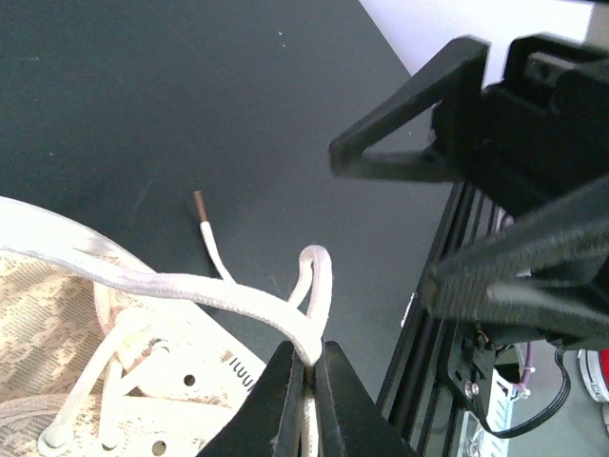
distance camera point (157, 427)
Answer in a sentence.
Point (157, 427) lies at roughly 12.7 cm from the camera.
In this image, is point (122, 317) over 10 cm away from the camera? Return a boolean.
True
Not the pixel distance, the real one: how far is point (553, 321) from point (254, 185)? Answer in a sentence.
The Euclidean distance from point (553, 321) to point (254, 185) measures 20.2 cm.
What's the z-distance of point (186, 13) from the camera? Answer in a sentence.
The camera sees point (186, 13) at a depth of 28.2 cm.
distance from camera to point (254, 185)? Answer in a sentence.
The distance between the lens and point (254, 185) is 26.8 cm.
please estimate depth for point (230, 148)
Answer in a sentence.
The distance from the camera to point (230, 148) is 26.5 cm.
How far does the camera sit from point (553, 321)? Answer in a sentence.
From the viewpoint of this photo, point (553, 321) is 10.9 cm away.
What distance separates point (230, 148) from point (157, 427)? Answer in a sentence.
The actual distance between point (230, 148) and point (157, 427) is close to 18.7 cm.
